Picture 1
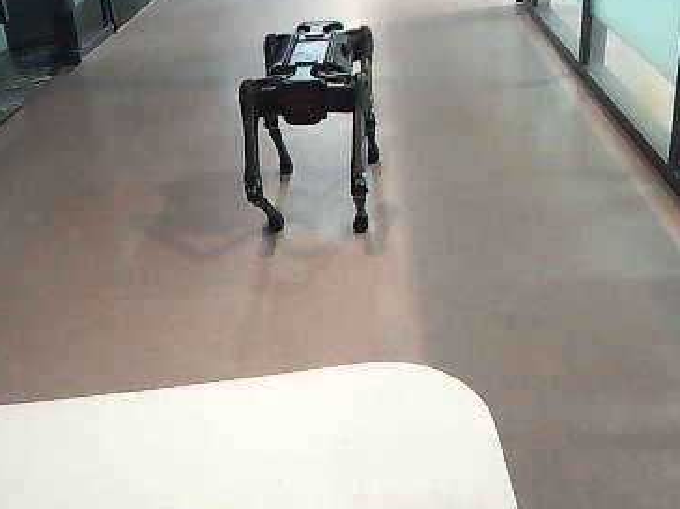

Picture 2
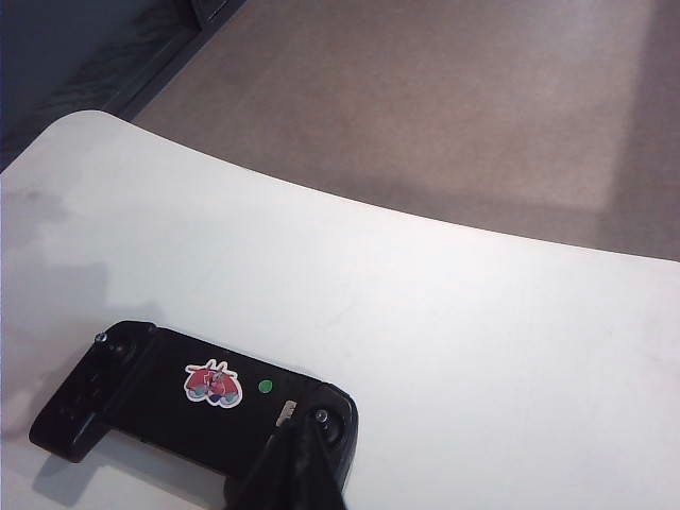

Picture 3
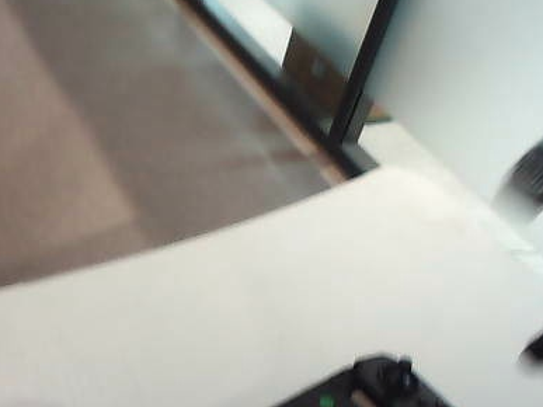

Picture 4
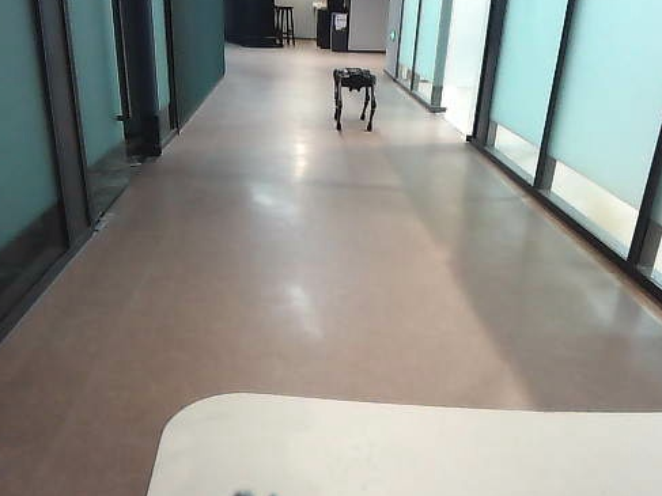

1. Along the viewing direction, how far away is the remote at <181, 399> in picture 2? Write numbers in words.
thirty-five centimetres
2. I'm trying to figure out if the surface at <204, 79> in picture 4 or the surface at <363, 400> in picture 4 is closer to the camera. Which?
the surface at <363, 400> in picture 4
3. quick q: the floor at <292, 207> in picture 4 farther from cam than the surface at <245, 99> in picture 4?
no
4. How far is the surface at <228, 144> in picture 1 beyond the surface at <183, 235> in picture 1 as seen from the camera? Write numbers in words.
sixty-three centimetres
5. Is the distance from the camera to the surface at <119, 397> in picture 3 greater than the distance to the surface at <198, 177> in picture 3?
no
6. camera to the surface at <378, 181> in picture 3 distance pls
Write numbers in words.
seventy-four centimetres
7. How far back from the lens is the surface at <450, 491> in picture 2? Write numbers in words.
thirty-three centimetres
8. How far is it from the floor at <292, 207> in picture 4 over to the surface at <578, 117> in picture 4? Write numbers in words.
one hundred fifty-three centimetres
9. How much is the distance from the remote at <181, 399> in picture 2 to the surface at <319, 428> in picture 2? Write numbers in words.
eleven centimetres
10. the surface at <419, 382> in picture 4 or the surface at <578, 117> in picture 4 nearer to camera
the surface at <419, 382> in picture 4
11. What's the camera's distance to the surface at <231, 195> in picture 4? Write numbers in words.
three hundred forty-seven centimetres
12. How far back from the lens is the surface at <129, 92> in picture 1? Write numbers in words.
three hundred fifty-eight centimetres
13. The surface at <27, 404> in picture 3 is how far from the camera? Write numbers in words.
forty-three centimetres
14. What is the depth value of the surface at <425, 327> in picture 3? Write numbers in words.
fifty-eight centimetres
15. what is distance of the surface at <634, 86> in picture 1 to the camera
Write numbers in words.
two hundred eighty-seven centimetres
